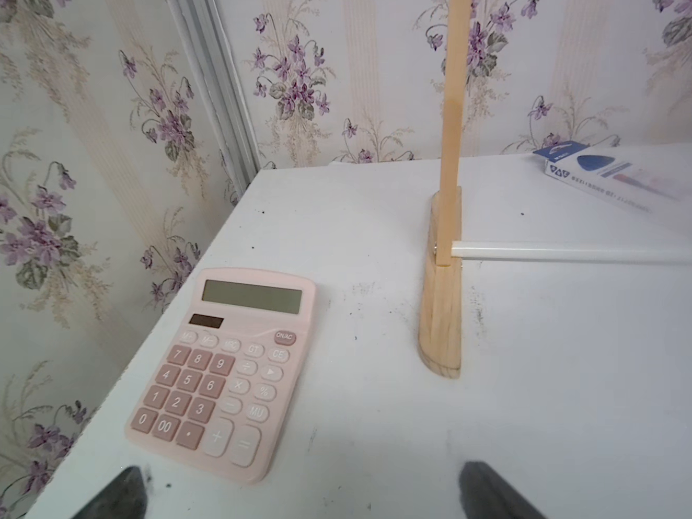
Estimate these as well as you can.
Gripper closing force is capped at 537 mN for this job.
Question: What's the fingertip-to-target distance if the target is the calculator at (x=229, y=374)? Round it.
Answer: approx. 7 inches

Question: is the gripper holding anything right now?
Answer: no, nothing held

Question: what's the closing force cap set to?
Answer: The closing force is capped at 537 mN.

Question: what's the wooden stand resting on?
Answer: The wooden stand is resting on a white tabletop.

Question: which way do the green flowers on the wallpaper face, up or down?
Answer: The wallpaper flowers are purple rather than green, and they point in various directions.

